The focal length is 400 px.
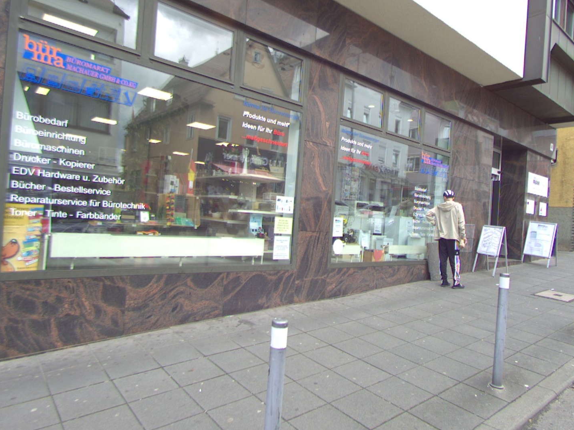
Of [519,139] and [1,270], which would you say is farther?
[519,139]

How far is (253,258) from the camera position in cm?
559

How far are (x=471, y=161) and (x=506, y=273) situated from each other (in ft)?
7.95

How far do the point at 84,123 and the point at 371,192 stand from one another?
8348mm

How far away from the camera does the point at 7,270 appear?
11.5 ft

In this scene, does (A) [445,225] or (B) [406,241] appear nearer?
(A) [445,225]

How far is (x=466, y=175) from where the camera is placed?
8.31 metres

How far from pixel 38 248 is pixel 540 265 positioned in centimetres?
1054

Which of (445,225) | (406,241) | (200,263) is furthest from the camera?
(406,241)

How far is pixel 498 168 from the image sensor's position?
1058 centimetres

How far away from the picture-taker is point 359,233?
7.59m

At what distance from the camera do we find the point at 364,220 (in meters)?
8.02

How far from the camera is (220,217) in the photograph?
613 cm

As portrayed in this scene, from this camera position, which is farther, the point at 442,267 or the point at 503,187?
the point at 503,187

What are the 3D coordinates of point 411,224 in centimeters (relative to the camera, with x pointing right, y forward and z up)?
(257, 821, -19)

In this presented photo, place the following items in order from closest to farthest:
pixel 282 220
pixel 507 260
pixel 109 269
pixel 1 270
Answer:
pixel 1 270
pixel 109 269
pixel 282 220
pixel 507 260

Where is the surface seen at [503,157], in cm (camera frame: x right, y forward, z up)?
(596, 1080, 151)

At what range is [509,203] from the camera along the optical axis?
10.6 meters

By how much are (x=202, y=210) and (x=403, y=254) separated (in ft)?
13.7

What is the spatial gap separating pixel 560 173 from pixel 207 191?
13.0 metres

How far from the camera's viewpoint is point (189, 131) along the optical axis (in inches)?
451

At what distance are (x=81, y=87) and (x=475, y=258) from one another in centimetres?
798

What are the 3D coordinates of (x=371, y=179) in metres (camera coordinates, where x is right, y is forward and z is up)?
(2.41, 11.35, 0.97)
